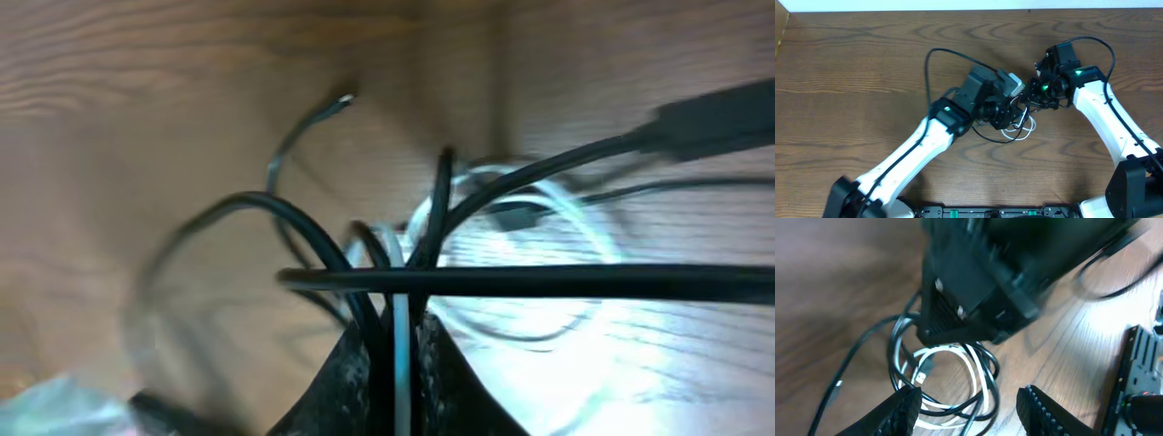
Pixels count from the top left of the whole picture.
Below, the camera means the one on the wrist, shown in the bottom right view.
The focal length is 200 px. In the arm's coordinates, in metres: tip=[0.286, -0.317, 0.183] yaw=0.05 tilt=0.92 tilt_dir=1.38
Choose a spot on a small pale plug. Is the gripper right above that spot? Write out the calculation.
Small pale plug: pixel (920, 378)
Spot straight below the gripper: (926, 408)
Gap right in the picture ≈ -0.011 m
Gap up in the picture ≈ 0.038 m
Picture right, in the arm's axes = (cos(yaw), sin(yaw)) = (cos(0.05), sin(0.05)) = (0.999, 0.050)
Picture up, in the arm's axes = (-sin(yaw), cos(yaw)) = (-0.050, 0.999)
Move = gap right · picture right + gap up · picture up = -0.011 · (0.999, 0.050) + 0.038 · (-0.050, 0.999) = (-0.013, 0.037) m
New position = tip + move = (0.286, -0.317) + (-0.013, 0.037) = (0.273, -0.280) m
Length of the move = √((-0.013)² + 0.037²) = 0.039 m
Lined up (within 0.02 m)? 0.039 ≥ 0.02, so no
